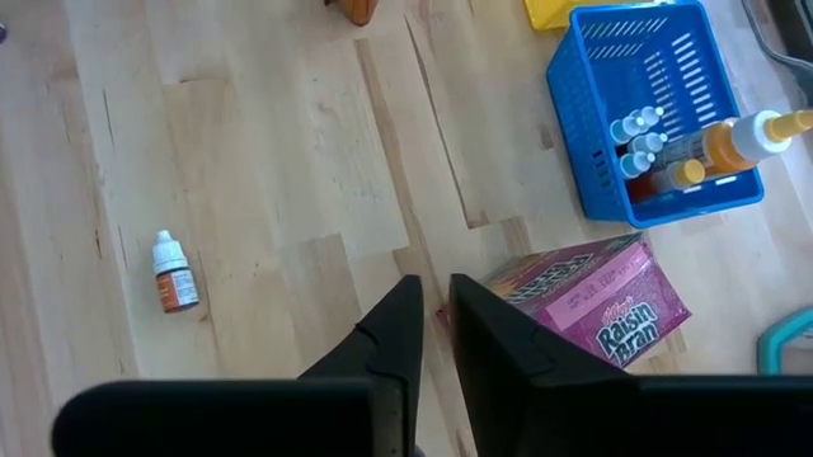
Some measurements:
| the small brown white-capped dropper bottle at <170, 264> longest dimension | 4.9 centimetres |
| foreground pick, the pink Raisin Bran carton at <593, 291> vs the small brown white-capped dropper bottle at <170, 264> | the pink Raisin Bran carton |
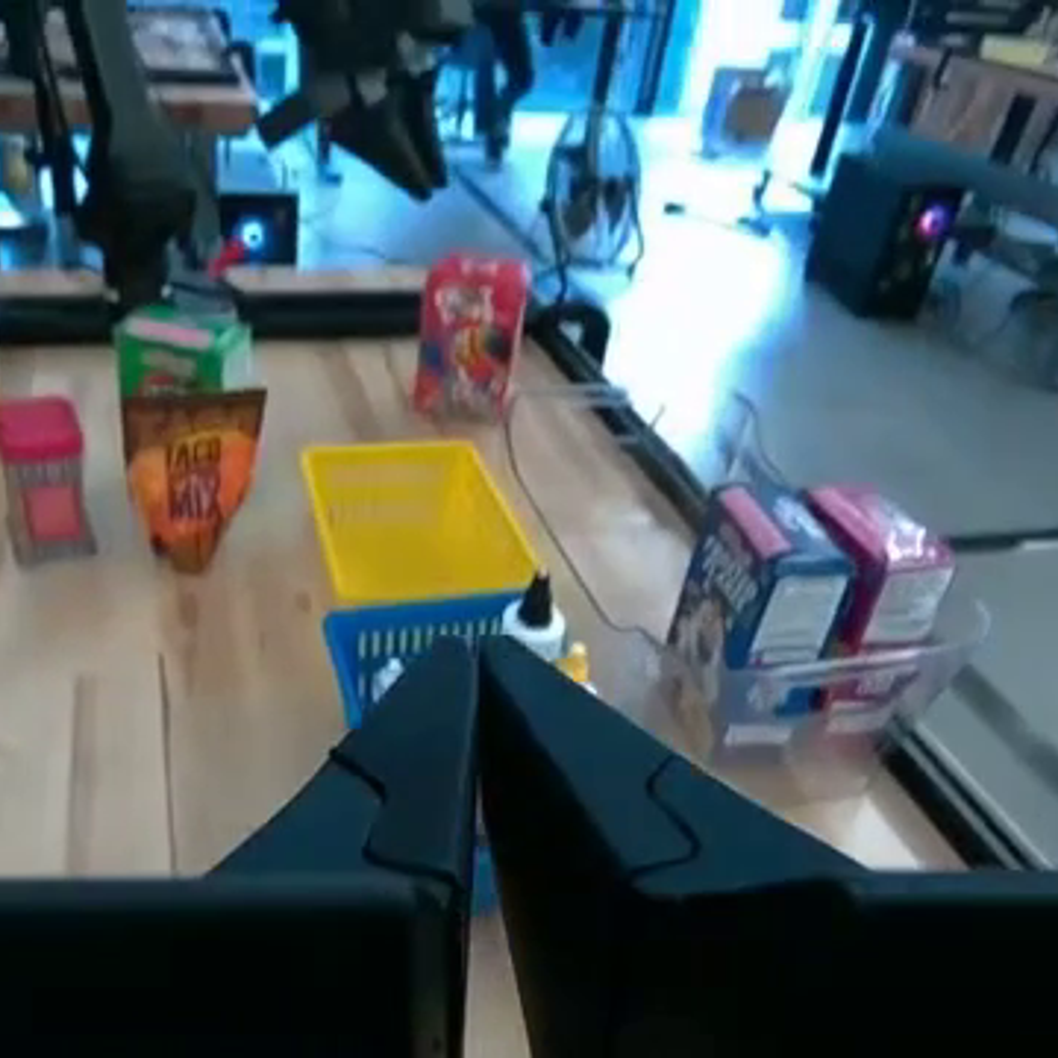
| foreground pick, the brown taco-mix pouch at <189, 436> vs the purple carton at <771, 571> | the purple carton |
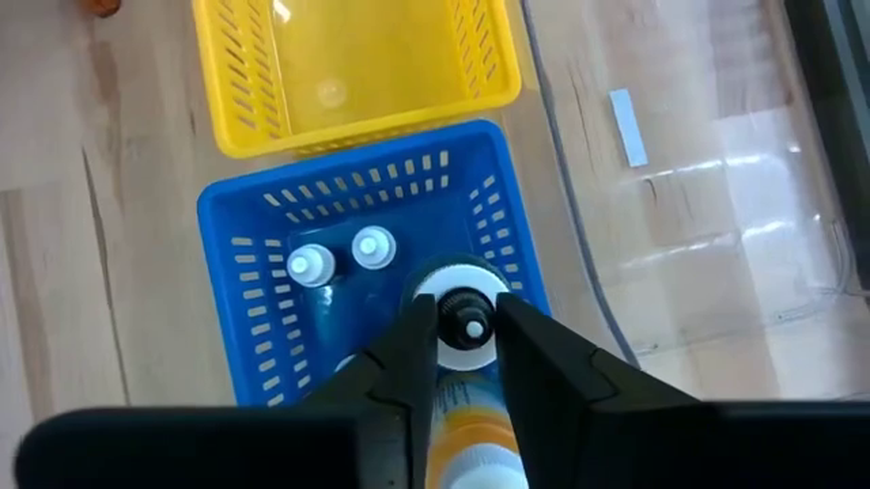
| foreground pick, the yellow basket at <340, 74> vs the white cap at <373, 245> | the white cap |
